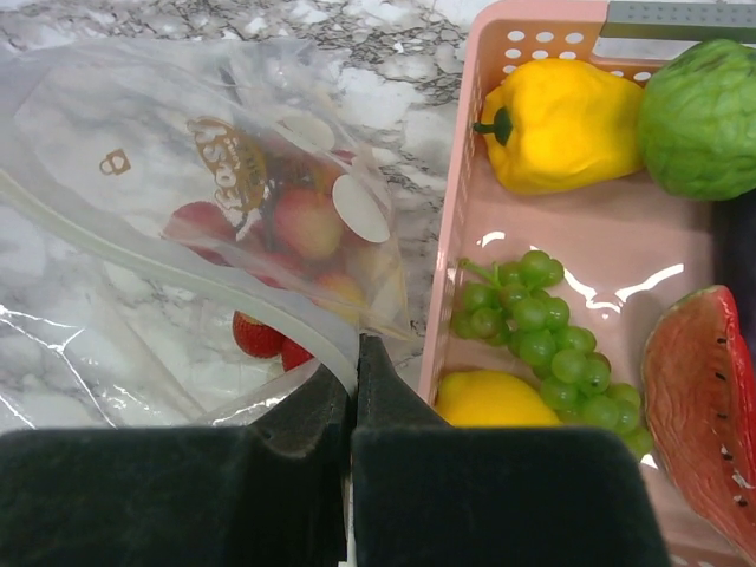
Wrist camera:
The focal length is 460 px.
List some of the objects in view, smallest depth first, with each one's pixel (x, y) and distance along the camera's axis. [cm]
yellow bell pepper: [553, 125]; 23.8 cm
watermelon slice: [699, 382]; 24.3 cm
yellow lemon: [482, 398]; 24.8 cm
green grape bunch: [509, 305]; 26.7 cm
pink plastic basket: [629, 249]; 29.2 cm

